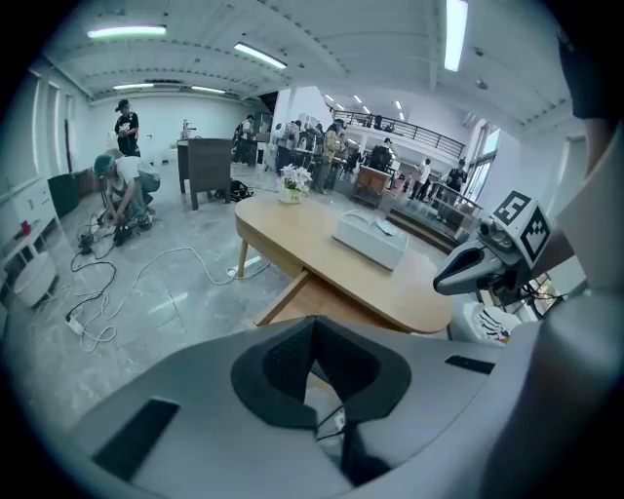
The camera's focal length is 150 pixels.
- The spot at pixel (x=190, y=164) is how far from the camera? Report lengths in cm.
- 114.1 centimeters
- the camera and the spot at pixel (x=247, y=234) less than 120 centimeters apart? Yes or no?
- Yes
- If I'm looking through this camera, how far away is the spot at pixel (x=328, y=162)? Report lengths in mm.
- 3085 millimeters
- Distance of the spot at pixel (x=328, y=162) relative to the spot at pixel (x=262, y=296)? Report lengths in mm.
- 3214 millimeters
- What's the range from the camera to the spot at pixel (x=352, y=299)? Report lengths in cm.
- 47.3 centimeters
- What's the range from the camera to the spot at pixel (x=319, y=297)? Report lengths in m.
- 0.467 meters
